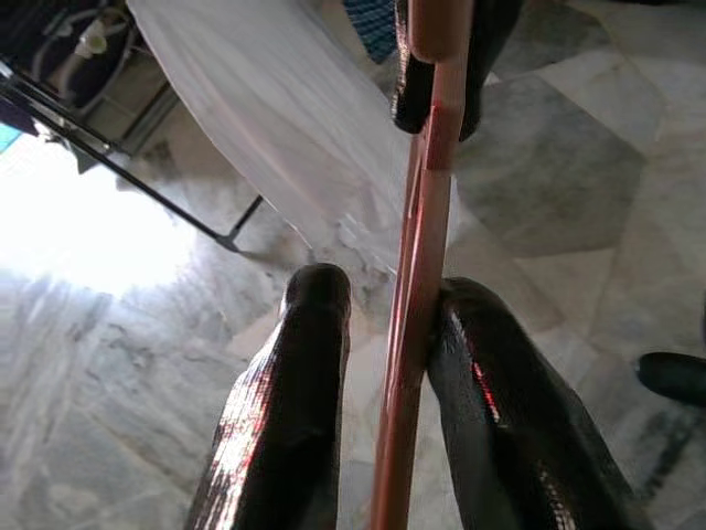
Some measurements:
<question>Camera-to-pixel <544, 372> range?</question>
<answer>approx. 6.5 cm</answer>
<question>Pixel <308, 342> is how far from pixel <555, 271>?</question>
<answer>approx. 85.9 cm</answer>
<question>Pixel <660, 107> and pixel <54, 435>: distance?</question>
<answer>approx. 161.4 cm</answer>
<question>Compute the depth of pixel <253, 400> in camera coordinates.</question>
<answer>approx. 6.1 cm</answer>
